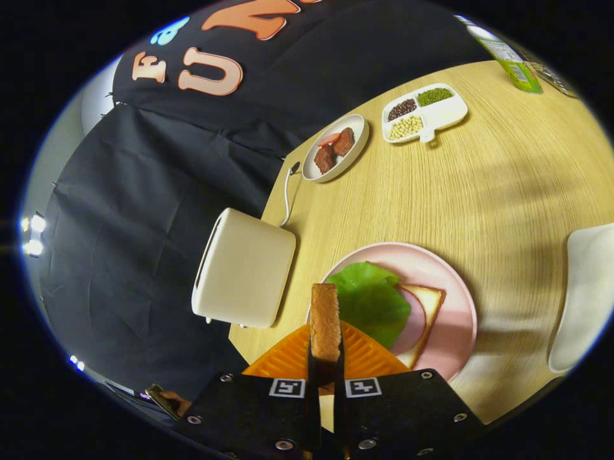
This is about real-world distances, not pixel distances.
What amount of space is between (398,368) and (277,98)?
840 mm

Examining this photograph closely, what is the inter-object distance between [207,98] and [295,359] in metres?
0.990

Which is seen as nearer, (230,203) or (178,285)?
(178,285)

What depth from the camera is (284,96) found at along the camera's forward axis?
60.1cm

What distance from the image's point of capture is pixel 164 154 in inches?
28.64

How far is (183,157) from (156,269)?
1.819ft

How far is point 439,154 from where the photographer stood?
0.598ft

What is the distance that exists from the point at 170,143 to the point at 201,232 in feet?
1.699

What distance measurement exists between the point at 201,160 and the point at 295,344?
3.121 ft

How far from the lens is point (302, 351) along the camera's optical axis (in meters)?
0.088

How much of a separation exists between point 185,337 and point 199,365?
15.9 cm

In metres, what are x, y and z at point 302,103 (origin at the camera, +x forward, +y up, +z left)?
(0.623, 0.518, 0.030)

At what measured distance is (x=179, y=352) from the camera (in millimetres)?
580

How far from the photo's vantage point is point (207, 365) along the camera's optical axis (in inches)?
24.31

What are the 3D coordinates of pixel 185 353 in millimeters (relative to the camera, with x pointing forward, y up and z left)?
(589, -552, 509)

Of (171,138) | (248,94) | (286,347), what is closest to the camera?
(286,347)

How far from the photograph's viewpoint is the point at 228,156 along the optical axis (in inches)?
33.58

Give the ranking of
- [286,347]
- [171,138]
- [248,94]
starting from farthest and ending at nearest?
[171,138] → [248,94] → [286,347]

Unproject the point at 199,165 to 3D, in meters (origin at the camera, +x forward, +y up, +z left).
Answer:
(0.808, 0.328, 0.481)

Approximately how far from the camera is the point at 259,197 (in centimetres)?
92.7

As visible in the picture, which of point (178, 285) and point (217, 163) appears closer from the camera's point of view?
point (178, 285)

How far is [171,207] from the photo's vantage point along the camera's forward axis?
0.717 meters
